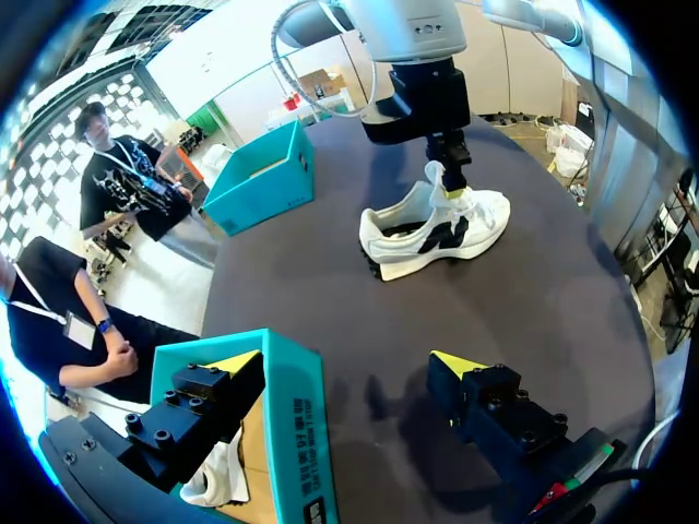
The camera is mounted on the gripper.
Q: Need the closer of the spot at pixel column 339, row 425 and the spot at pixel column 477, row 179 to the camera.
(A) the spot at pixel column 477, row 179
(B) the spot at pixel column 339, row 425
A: B
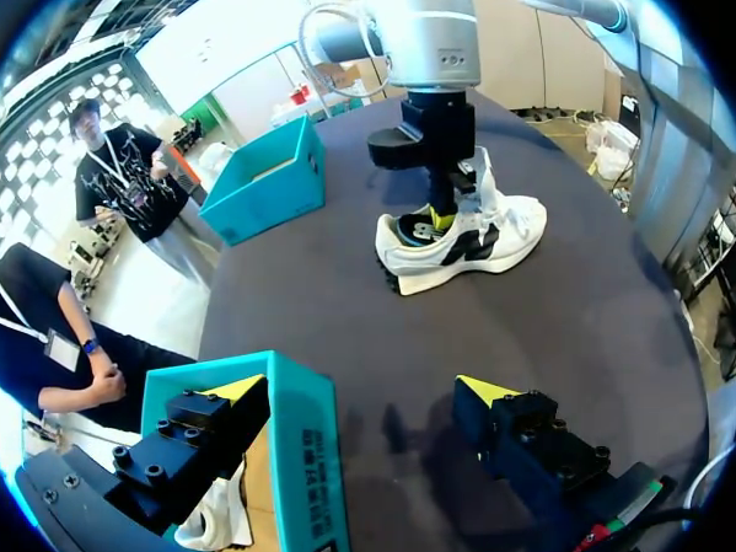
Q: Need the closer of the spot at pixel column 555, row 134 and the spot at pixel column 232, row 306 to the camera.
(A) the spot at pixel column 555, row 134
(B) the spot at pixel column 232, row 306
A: B
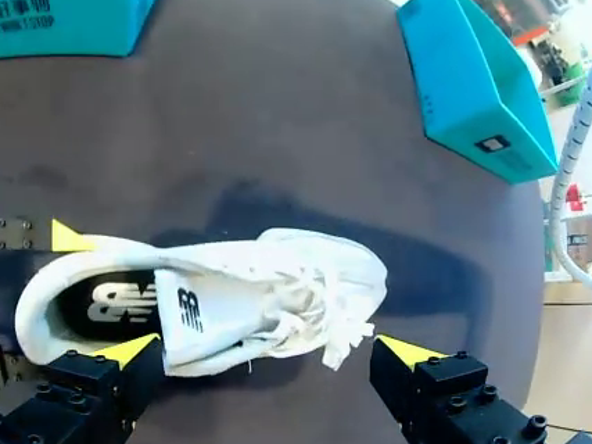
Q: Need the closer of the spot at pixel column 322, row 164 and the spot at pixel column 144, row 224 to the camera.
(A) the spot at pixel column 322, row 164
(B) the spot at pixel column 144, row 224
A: B
